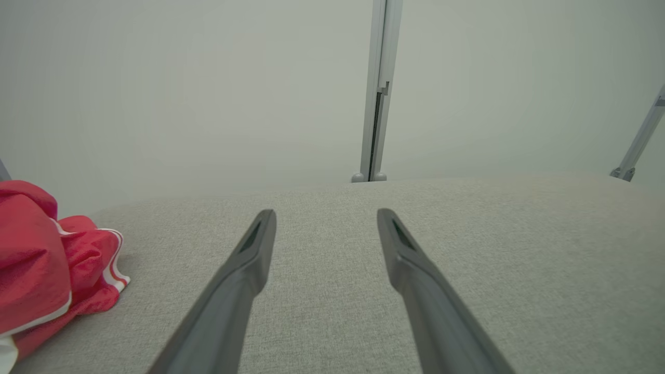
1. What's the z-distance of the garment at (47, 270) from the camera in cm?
Somewhere near 16.7 cm.
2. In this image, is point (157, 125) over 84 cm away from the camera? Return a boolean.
false
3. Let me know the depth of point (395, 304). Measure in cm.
Estimated at 22.2 cm.
